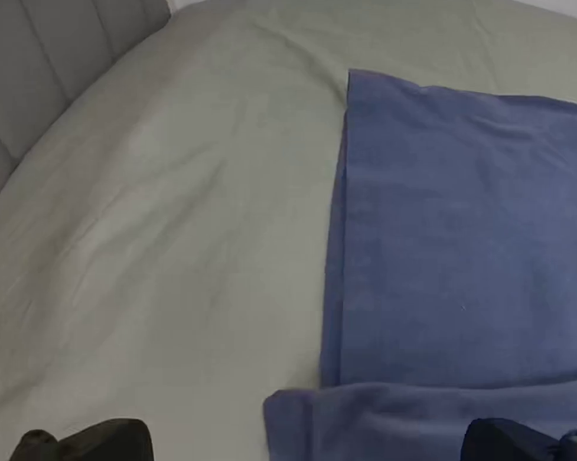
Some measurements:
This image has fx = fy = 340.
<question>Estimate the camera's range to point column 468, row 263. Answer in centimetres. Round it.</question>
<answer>Roughly 17 centimetres.</answer>
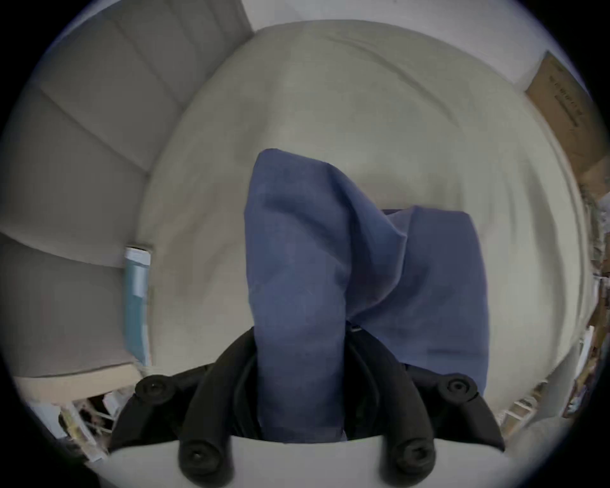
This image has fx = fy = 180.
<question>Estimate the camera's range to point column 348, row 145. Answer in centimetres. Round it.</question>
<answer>Roughly 16 centimetres.</answer>
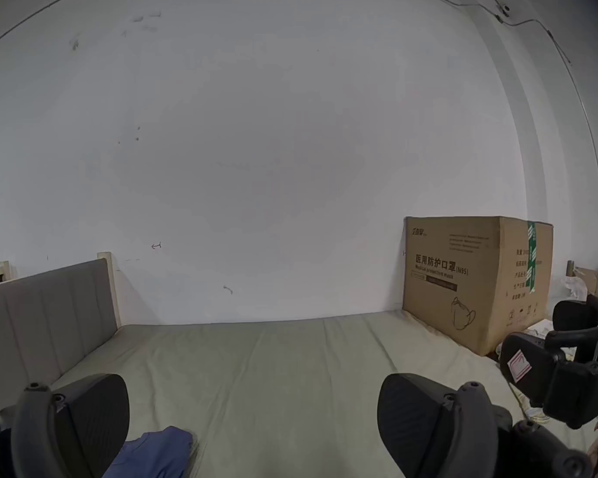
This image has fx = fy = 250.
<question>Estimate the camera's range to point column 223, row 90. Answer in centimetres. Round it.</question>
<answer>Roughly 104 centimetres.</answer>
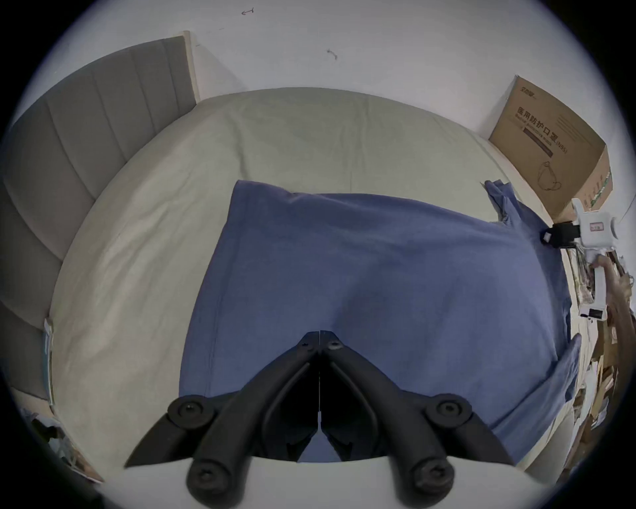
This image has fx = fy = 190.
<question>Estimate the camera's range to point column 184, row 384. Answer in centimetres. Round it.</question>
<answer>Roughly 10 centimetres.</answer>
